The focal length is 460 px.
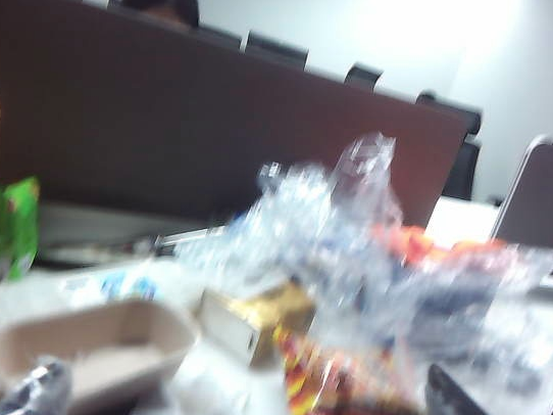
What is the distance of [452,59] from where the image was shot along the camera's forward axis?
3.887 m

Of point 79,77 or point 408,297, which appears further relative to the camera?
point 79,77

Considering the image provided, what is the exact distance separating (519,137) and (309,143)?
3.041 metres

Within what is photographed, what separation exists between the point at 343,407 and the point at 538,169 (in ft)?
2.728

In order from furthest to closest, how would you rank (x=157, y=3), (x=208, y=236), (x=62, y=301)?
1. (x=157, y=3)
2. (x=208, y=236)
3. (x=62, y=301)

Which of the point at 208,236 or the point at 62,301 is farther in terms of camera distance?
the point at 208,236

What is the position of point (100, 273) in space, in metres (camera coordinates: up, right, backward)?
(-0.083, -0.222, -0.593)

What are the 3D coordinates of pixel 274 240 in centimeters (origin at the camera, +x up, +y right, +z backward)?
(-4.4, -0.2, -61.5)

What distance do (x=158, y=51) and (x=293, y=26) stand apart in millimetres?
3494

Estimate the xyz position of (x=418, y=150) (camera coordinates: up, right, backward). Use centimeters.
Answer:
(11.3, 28.4, -91.5)

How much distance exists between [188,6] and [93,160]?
0.757 meters

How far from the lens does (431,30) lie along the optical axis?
3.852 meters

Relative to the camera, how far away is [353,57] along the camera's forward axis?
156.80 inches

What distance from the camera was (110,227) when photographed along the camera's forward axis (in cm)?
73.4

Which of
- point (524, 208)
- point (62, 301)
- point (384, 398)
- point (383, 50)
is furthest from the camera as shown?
point (383, 50)

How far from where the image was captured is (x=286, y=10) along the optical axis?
3.873 m

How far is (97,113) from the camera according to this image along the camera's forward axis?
69.7 cm

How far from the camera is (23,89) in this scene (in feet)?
2.145

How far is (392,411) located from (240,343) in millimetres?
188

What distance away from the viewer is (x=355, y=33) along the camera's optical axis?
3924mm

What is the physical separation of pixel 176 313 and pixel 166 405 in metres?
0.100

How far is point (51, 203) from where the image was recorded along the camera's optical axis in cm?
70.1

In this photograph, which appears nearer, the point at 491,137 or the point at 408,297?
the point at 408,297
